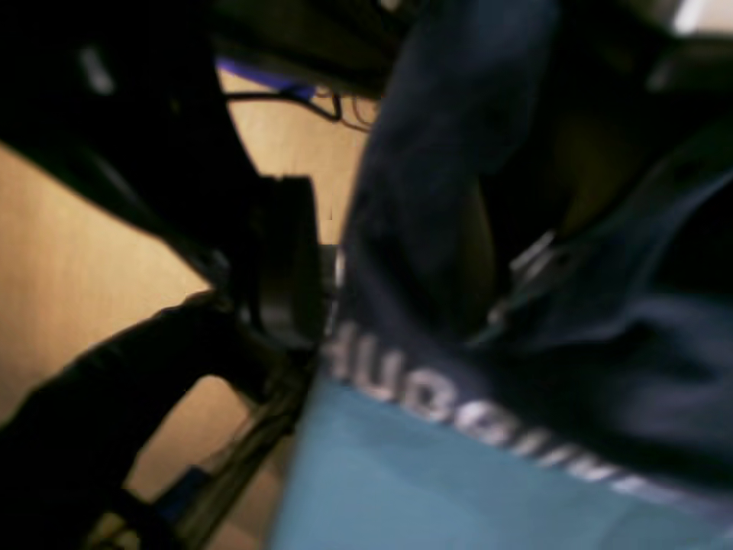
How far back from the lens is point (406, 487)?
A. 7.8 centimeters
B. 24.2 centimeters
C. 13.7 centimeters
B. 24.2 centimeters
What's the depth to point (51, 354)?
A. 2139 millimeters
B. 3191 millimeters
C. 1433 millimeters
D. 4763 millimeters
C. 1433 millimeters
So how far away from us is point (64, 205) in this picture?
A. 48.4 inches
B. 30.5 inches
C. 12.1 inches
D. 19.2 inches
A. 48.4 inches
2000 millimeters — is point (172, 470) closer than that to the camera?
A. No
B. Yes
B. Yes
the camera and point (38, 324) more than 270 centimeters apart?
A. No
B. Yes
A. No
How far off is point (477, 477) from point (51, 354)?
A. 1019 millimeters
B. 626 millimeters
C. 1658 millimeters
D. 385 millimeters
C. 1658 millimeters
